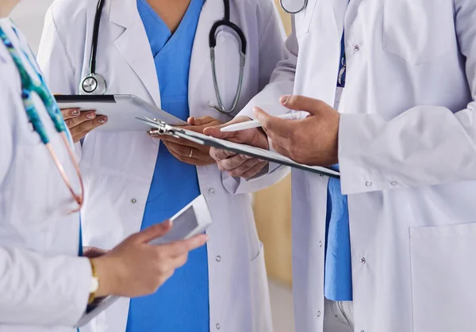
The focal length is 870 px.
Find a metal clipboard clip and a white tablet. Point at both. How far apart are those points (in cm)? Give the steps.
Metal clipboard clip: pixel (170, 130), depth ≈ 125.8 cm
White tablet: pixel (178, 231), depth ≈ 116.0 cm
Gap across the image ≈ 14.1 cm
Depth gap = 125.8 − 116.0 = 9.8 cm
Distance = √(gap across the image² + depth gap²) = √(14.1² + 9.8²) = 17.2 cm
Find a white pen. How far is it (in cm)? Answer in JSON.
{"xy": [255, 123], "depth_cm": 132.6}
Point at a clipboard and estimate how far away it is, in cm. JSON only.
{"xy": [235, 146], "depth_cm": 123.9}
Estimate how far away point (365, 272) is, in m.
1.432
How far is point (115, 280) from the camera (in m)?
1.087
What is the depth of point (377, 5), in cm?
143.2
